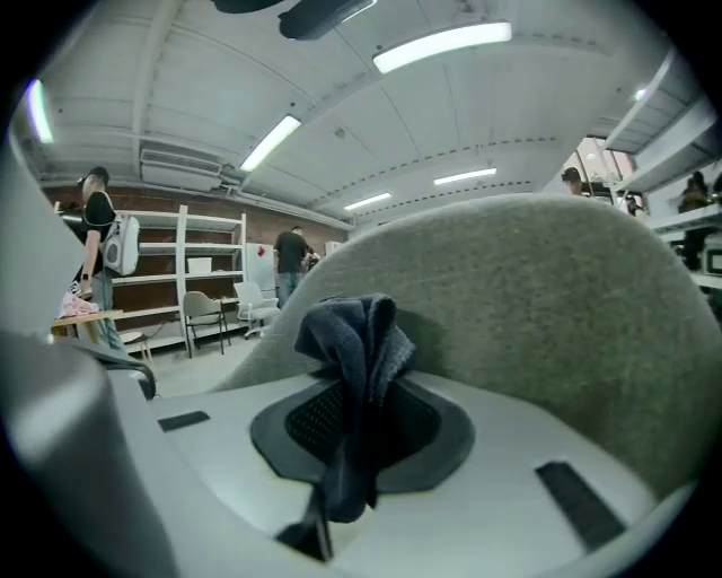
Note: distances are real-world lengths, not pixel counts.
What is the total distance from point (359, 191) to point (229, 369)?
3923mm

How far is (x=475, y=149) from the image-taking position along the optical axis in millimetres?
2255

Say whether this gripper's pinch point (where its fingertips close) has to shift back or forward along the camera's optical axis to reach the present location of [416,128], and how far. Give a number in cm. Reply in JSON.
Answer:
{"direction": "forward", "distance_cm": 186.1}

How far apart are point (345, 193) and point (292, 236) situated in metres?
2.011

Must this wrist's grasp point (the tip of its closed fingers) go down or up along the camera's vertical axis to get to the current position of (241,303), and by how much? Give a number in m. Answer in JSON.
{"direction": "down", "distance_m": 0.251}

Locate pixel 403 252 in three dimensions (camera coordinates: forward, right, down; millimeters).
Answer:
(116, 26, -21)

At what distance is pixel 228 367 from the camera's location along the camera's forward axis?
4.399 ft

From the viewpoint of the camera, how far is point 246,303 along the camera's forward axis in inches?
89.17

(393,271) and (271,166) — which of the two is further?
(271,166)

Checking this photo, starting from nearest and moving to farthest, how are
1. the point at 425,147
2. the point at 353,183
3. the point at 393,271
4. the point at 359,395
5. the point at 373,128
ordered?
the point at 359,395
the point at 393,271
the point at 373,128
the point at 425,147
the point at 353,183

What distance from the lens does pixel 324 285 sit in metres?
0.142

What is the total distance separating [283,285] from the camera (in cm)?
245.0

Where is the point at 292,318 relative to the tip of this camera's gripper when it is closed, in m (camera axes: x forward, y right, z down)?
(0.034, -0.057, -0.021)

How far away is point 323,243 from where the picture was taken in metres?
4.912

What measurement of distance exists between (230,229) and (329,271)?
367.5cm

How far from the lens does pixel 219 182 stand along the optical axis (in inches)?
82.84

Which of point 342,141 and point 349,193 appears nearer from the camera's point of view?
point 342,141

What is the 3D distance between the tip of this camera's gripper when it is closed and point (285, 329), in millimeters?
71

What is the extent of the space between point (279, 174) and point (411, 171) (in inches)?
101.92

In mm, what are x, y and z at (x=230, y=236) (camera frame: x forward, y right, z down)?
(2743, -2621, -895)

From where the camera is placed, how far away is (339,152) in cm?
249.8

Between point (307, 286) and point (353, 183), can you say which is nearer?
point (307, 286)

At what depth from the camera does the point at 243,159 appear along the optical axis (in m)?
2.110

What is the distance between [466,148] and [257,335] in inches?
186.48

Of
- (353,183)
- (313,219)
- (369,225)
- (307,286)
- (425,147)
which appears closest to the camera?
(307,286)

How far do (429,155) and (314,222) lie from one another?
3394 millimetres

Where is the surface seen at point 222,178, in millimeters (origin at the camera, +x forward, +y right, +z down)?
(2154, -2470, -1792)
